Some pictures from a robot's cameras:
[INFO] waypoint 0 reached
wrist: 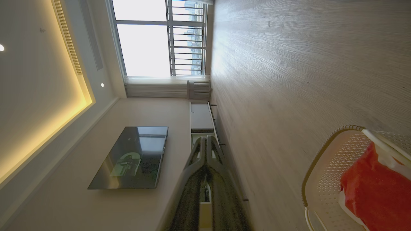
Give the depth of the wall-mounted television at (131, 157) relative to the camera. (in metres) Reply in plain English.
From the lens, the wall-mounted television at (131, 157) is about 2.02 metres away.

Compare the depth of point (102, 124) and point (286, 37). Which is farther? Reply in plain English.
When point (102, 124) and point (286, 37) are compared by camera distance, the farther is point (102, 124).

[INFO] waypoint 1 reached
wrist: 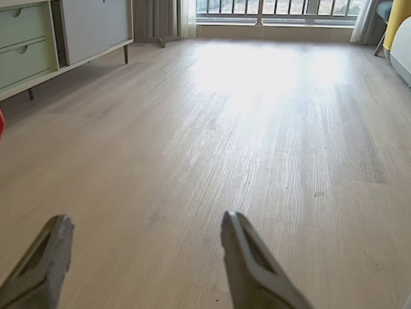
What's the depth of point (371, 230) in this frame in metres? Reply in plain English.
The scene depth at point (371, 230) is 1.03 metres.

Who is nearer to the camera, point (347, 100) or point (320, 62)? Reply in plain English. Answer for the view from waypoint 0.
Weighing point (347, 100) against point (320, 62) for camera distance, the nearer is point (347, 100).

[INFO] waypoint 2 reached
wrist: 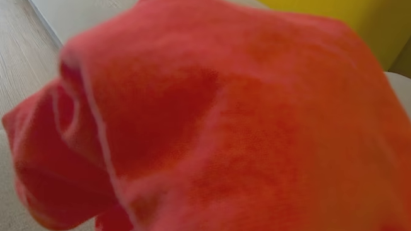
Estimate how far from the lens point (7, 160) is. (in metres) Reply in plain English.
The camera's distance to point (7, 160) comes out to 0.27 metres.

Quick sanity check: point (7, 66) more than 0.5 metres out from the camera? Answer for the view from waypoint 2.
Yes.

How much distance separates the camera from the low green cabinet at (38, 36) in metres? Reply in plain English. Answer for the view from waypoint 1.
The distance between the lens and the low green cabinet at (38, 36) is 1.65 metres.

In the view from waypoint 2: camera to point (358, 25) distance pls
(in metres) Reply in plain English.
The camera's distance to point (358, 25) comes out to 0.80 metres.

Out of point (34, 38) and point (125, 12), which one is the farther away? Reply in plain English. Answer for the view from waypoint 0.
Looking at point (34, 38) and point (125, 12), the one further back is point (125, 12).

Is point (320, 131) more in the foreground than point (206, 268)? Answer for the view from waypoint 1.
No.

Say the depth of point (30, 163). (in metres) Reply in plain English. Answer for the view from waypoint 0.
The z-distance from the camera to point (30, 163) is 1.76 metres.

